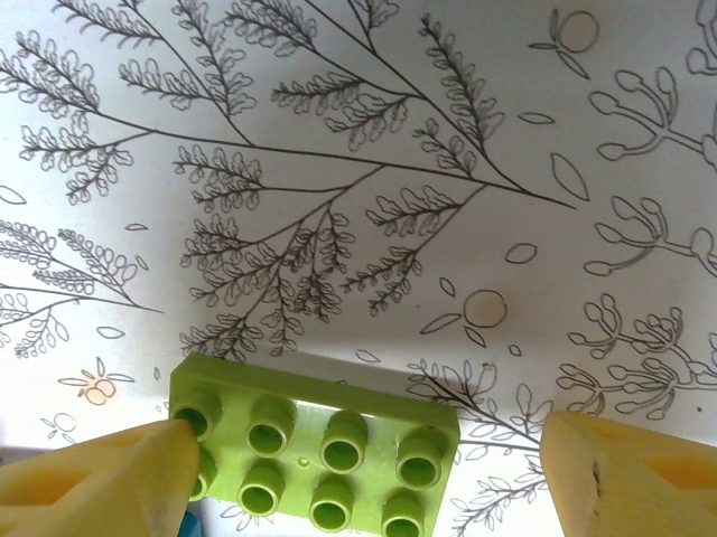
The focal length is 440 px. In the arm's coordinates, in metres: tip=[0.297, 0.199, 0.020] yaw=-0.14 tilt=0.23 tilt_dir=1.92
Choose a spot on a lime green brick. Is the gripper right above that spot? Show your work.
Lime green brick: at (319, 459)
Going straight down, the gripper lands at: (368, 430)
Offset right in the image ≈ -0.011 m
Offset up in the image ≈ -0.010 m
Image right, in the arm's axes = (cos(yaw), sin(yaw)) = (cos(-0.14), sin(-0.14)) = (0.990, -0.140)
Image up, in the arm's axes = (-sin(yaw), cos(yaw)) = (0.140, 0.990)
Move = offset right * image right + offset up * image up = -0.011 * (0.990, -0.140) + (-0.010) * (0.140, 0.990) = (-0.012, -0.008) m
Target = tip + move = (0.297, 0.199) + (-0.012, -0.008) = (0.285, 0.191) m
Distance to move = sqrt((-0.012)^2 + (-0.008)^2) = 0.014 m
Lined up (within 0.02 m)? 0.014 < 0.02, so yes
